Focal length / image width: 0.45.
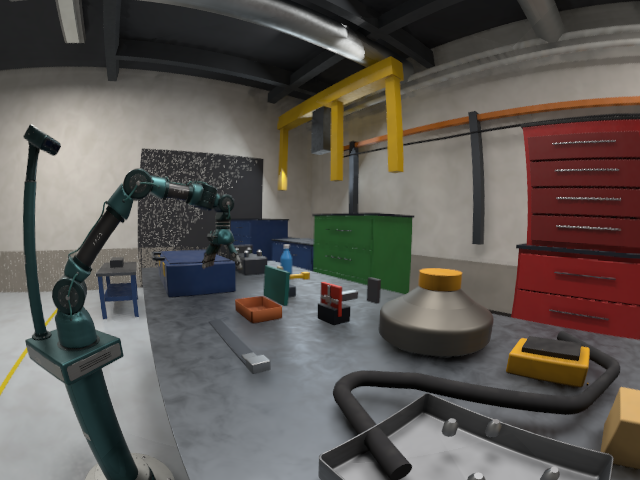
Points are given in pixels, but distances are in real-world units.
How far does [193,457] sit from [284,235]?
4.111 meters

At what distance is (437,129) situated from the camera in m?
3.945

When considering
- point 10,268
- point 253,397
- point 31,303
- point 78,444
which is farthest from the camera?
point 10,268

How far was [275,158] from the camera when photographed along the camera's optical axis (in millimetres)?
6097

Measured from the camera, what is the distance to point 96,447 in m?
0.639

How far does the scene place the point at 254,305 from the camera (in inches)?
45.87

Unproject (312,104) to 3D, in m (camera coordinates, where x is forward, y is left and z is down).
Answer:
(4.768, 0.136, -2.451)

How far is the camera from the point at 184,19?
298.2 cm

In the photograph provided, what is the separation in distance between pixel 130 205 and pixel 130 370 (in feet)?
6.026

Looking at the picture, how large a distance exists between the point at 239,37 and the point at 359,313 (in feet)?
15.197

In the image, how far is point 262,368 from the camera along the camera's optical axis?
638 mm

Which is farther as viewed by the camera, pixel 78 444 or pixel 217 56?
pixel 217 56

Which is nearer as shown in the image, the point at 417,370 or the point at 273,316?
the point at 417,370

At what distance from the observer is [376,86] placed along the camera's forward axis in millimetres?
3695

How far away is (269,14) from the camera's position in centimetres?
247.6

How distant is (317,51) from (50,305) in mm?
6017

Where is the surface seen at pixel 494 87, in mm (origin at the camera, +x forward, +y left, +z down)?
(3078, -2445, -2136)

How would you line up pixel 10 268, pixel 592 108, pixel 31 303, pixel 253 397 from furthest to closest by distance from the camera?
pixel 10 268, pixel 592 108, pixel 31 303, pixel 253 397

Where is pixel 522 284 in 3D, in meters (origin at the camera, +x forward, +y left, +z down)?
(1.488, -1.292, 0.284)

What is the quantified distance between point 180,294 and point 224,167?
4695mm

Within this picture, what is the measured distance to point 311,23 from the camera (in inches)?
107.88

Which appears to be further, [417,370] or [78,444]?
[78,444]

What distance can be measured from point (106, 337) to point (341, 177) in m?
4.021
